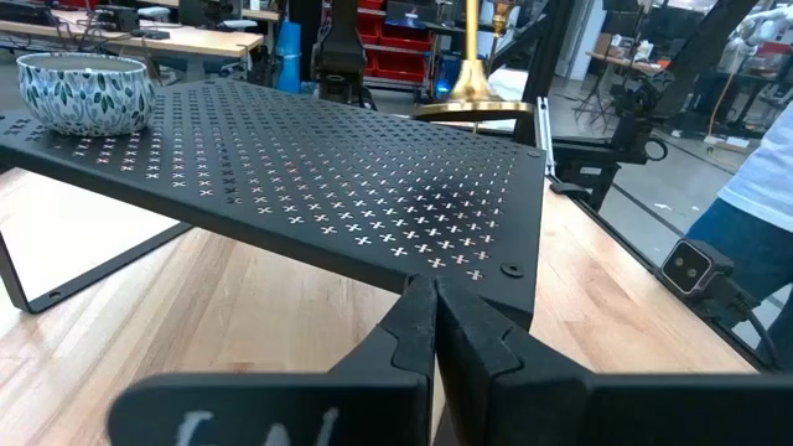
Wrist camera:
(1) What's the lateral misalignment of the patterned bowl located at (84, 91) relative to the jaws?
Solution: 17.5 centimetres to the left
(2) Would moving the gripper 6 centimetres in its pointing direction leave it still before the patterned bowl?
Solution: Yes
(3) Give the up/down error between the gripper's forward axis and the patterned bowl, measured in the wrist camera view.
Solution: 5.1 centimetres up
